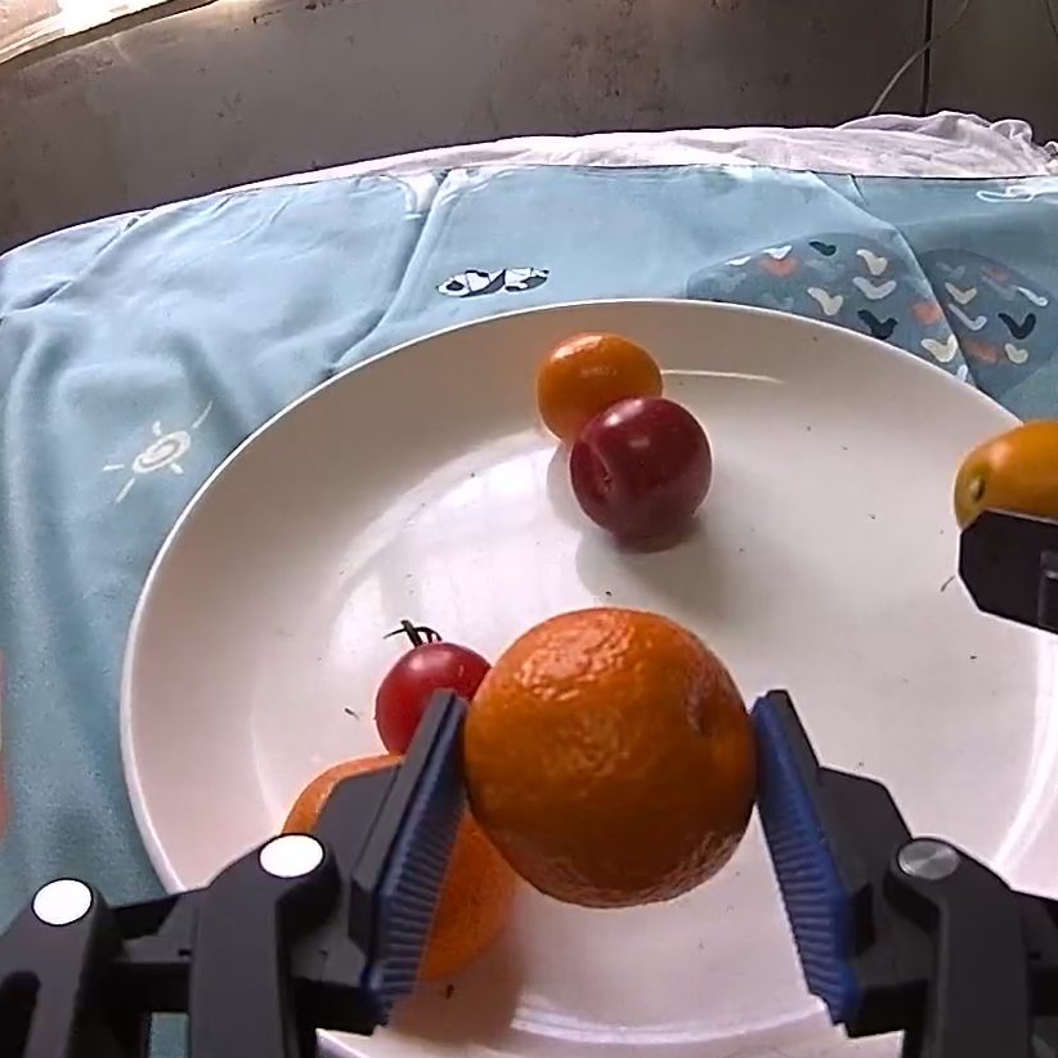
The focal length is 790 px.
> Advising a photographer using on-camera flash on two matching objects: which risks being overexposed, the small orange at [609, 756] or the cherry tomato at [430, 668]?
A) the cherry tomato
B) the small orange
B)
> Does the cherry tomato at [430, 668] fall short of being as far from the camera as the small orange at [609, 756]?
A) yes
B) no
B)
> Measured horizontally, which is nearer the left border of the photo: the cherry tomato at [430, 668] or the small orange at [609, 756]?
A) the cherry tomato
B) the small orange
A)
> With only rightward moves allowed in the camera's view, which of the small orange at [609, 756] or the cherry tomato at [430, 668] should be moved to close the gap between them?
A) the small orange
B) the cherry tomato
B)
